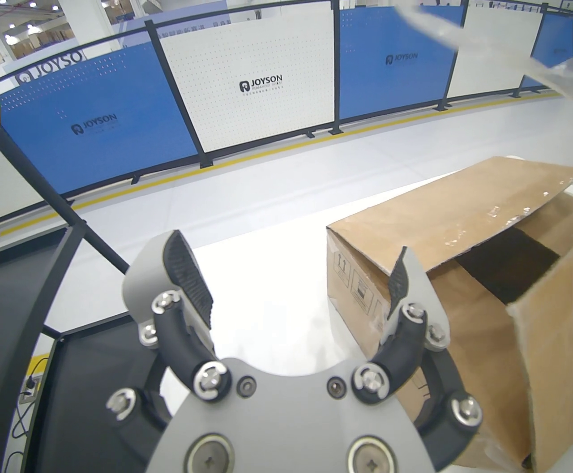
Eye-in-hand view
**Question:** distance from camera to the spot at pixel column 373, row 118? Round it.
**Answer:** 8 feet

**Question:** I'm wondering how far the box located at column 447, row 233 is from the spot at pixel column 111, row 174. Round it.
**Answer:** 9 feet

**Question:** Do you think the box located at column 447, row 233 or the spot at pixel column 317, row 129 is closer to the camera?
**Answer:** the box located at column 447, row 233

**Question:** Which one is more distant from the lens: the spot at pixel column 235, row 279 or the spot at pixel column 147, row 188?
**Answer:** the spot at pixel column 147, row 188

